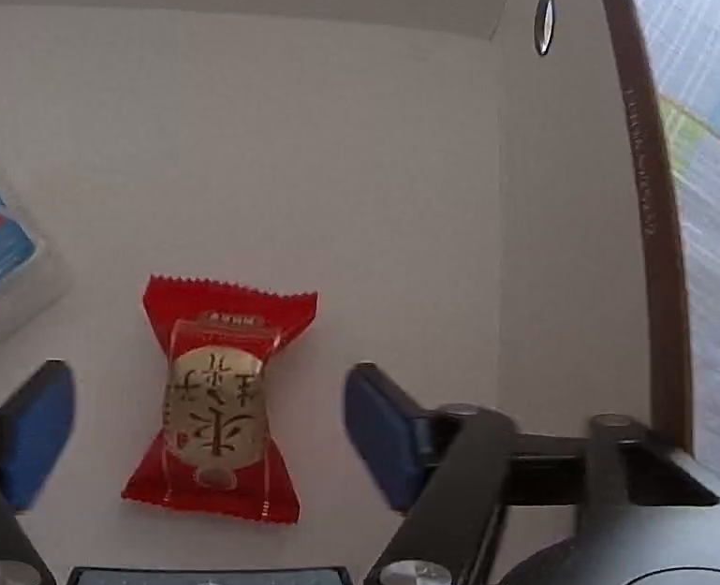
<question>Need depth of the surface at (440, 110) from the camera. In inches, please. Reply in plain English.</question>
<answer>Looks like 10.1 in.</answer>
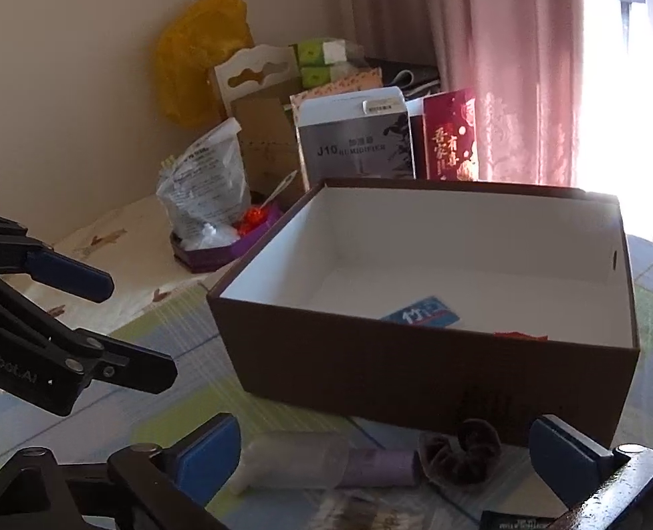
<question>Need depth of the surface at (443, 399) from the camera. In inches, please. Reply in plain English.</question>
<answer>Looks like 14.4 in.</answer>
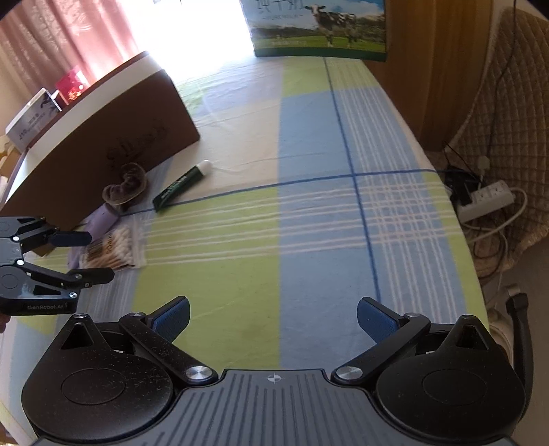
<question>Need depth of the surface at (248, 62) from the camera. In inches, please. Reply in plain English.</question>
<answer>Looks like 17.6 in.</answer>
